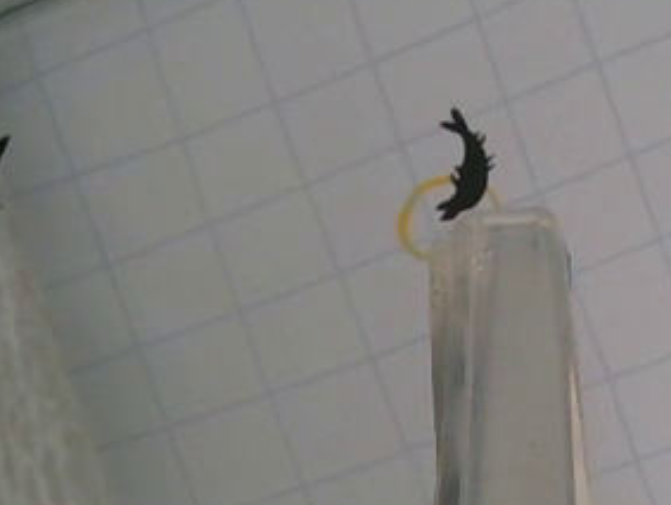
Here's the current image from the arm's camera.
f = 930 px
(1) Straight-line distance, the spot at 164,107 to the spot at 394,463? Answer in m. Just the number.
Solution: 0.334
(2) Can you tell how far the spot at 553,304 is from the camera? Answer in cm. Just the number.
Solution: 8.6
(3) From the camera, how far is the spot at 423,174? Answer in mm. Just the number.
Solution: 722
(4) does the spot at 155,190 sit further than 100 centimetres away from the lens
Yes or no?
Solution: No
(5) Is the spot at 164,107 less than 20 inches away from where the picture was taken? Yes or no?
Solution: No
